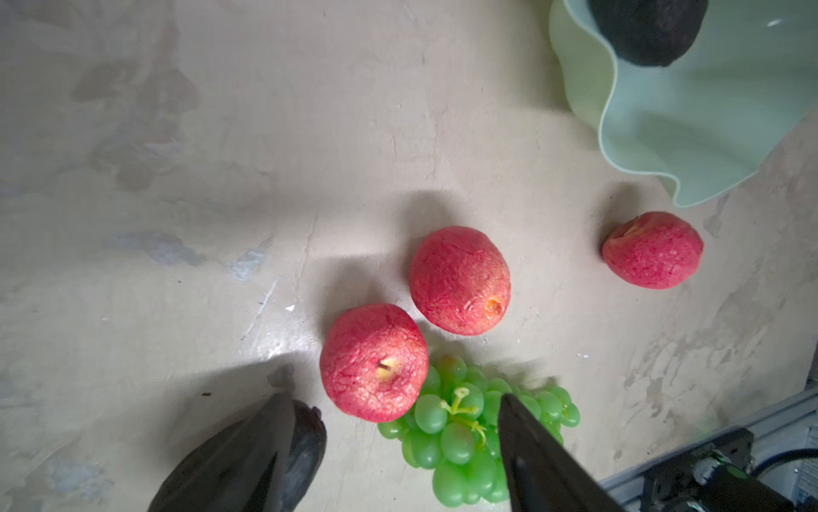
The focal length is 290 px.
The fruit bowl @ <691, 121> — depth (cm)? Roughly 21.3 cm
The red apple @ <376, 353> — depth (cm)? Roughly 13.8 cm
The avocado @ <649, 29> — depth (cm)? Roughly 17.4 cm
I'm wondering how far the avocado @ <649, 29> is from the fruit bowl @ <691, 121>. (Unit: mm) Roughly 86 mm
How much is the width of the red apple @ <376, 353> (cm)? Roughly 5.4 cm
